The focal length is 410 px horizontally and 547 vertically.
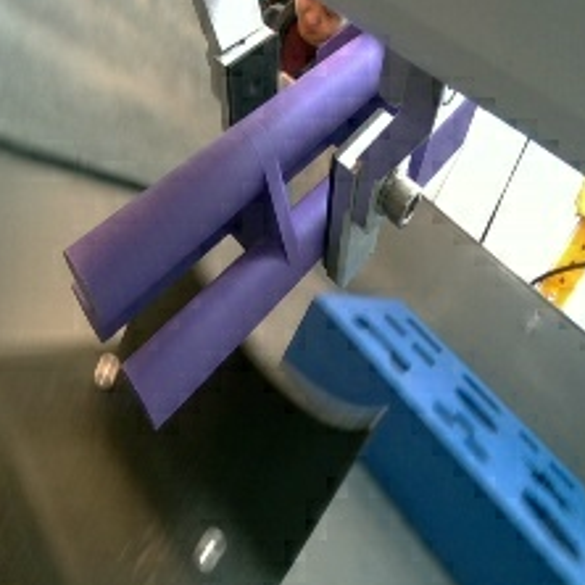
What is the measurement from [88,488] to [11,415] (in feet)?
0.114

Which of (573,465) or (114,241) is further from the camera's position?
(573,465)

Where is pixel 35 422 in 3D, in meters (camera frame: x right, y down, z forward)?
(-0.095, 0.036, 0.148)

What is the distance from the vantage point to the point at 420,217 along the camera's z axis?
578mm

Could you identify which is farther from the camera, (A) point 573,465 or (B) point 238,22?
(A) point 573,465

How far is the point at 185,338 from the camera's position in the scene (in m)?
0.101

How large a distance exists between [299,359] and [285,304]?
108 millimetres

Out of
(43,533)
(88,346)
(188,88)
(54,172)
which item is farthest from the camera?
(188,88)

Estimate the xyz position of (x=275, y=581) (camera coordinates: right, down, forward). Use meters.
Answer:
(-0.007, 0.088, 0.167)

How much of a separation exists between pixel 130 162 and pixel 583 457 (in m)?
0.539

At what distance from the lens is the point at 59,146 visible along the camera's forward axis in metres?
0.316

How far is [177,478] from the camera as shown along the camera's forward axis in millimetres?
171

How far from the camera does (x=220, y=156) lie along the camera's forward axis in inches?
3.79

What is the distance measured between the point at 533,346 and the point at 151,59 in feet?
1.647

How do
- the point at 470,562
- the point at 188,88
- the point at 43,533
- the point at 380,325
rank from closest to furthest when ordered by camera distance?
the point at 43,533 → the point at 470,562 → the point at 380,325 → the point at 188,88

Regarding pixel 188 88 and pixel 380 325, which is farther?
pixel 188 88

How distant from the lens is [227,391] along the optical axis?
0.178m

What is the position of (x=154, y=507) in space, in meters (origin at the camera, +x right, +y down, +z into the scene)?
(-0.053, 0.062, 0.155)

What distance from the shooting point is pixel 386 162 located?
0.103 meters

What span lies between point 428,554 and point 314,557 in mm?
102

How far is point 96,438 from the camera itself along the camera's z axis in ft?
0.523

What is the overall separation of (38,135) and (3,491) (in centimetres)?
24.3

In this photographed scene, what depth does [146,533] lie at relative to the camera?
0.477 ft
